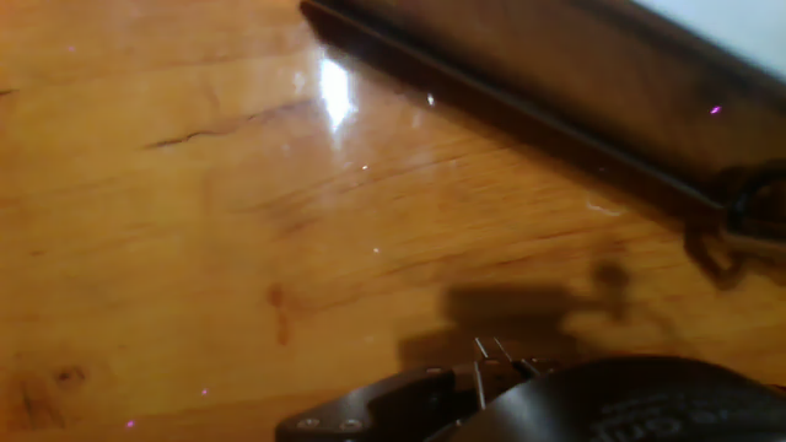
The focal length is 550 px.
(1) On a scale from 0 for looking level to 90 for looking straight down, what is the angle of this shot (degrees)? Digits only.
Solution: 85
